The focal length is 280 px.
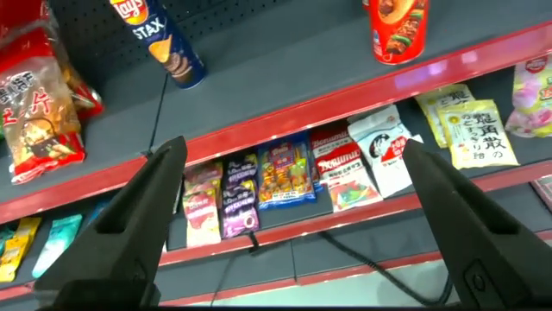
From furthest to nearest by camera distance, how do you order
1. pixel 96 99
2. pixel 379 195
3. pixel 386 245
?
pixel 386 245, pixel 379 195, pixel 96 99

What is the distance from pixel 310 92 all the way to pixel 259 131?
0.09 metres

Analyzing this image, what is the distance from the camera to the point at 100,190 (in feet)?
1.66

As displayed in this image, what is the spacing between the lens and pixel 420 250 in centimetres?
99.4

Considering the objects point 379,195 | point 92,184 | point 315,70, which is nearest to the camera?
point 315,70

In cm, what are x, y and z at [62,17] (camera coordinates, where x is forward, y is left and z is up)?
(58.2, 44.6, 29.9)

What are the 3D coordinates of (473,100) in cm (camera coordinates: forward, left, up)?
(74.3, -52.2, 16.1)

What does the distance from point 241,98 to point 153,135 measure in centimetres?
17.2

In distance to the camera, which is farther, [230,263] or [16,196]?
[230,263]

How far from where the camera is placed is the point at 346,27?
1.502ft

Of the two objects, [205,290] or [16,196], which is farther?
[205,290]

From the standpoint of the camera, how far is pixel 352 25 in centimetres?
45.5

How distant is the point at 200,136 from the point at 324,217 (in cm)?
42.9

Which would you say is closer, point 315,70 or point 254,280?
point 315,70

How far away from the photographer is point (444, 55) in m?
0.36

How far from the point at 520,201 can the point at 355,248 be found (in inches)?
22.55

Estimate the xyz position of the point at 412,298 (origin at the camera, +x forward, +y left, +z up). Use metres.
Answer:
(0.996, -0.482, -0.485)

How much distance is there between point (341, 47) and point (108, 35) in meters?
0.51

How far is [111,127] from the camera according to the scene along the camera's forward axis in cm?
55.4

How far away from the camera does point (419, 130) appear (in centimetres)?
76.9

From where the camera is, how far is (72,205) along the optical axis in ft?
3.61

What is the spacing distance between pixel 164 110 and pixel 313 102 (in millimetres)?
286

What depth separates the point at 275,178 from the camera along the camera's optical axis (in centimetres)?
80.7
